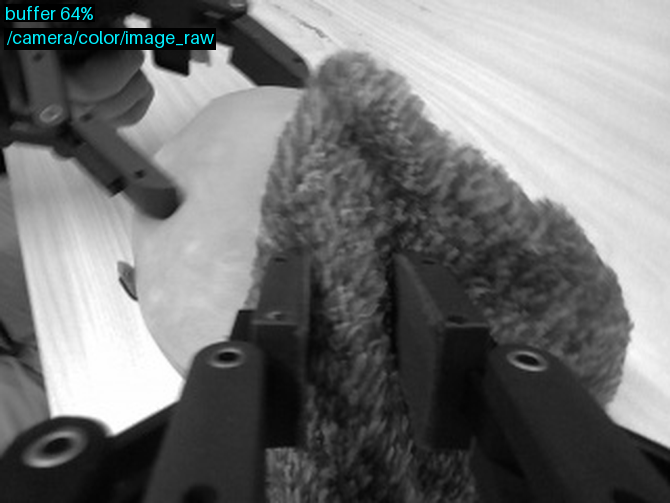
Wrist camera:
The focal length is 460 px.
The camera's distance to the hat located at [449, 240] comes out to 10.7 cm.
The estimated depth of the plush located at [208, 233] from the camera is 13.7 cm.
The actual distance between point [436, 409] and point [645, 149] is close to 23.8 cm.
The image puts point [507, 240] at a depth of 10.7 cm.
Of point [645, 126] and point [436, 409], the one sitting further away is point [645, 126].
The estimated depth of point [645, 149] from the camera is 24.7 cm.
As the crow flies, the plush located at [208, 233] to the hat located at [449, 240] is 7.2 cm.
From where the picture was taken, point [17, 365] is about 30.5 cm away.
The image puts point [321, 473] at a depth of 9.0 cm.
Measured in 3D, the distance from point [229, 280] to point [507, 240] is 6.9 cm.
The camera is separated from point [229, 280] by 11.7 cm.
